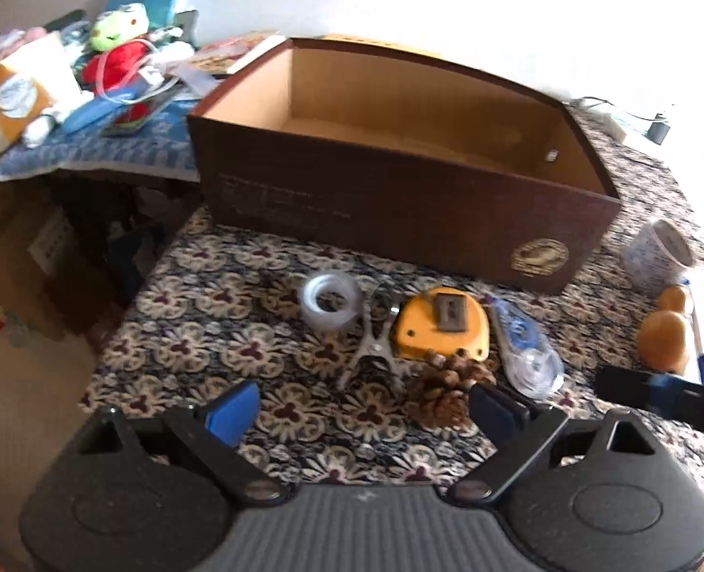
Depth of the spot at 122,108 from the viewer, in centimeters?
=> Approximately 43.7 cm
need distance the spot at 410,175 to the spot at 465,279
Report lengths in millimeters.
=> Approximately 105 mm
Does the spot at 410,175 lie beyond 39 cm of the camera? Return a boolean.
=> False
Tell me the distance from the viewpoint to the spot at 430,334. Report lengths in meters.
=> Approximately 0.227 m
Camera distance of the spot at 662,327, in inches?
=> Approximately 8.7 in
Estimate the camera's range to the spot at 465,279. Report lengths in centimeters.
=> Approximately 27.9 cm
